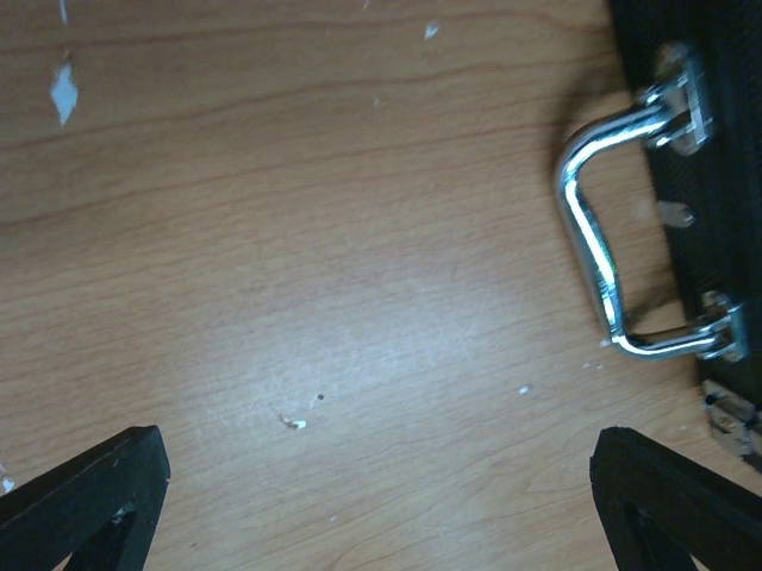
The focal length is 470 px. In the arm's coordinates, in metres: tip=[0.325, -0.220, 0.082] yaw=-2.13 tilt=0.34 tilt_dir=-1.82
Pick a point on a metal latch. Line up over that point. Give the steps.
Metal latch: at (734, 416)
Where the gripper would land: (315, 327)
Offset right in the picture ≈ 0.185 m
Offset up in the picture ≈ -0.061 m
Picture right, in the arm's axes = (cos(yaw), sin(yaw)) = (cos(-2.13), sin(-2.13)) = (-0.531, -0.848)
Picture up, in the arm's axes = (-sin(yaw), cos(yaw)) = (0.848, -0.531)
Move = offset right × picture right + offset up × picture up = 0.185 × (-0.531, -0.848) + (-0.061) × (0.848, -0.531) = (-0.150, -0.124) m
New position = tip + move = (0.325, -0.220) + (-0.150, -0.124) = (0.175, -0.344) m
Distance to move = √((-0.150)² + (-0.124)²) = 0.195 m
Lined up before the move (within 0.02 m)? 0.195 ≥ 0.02, so no
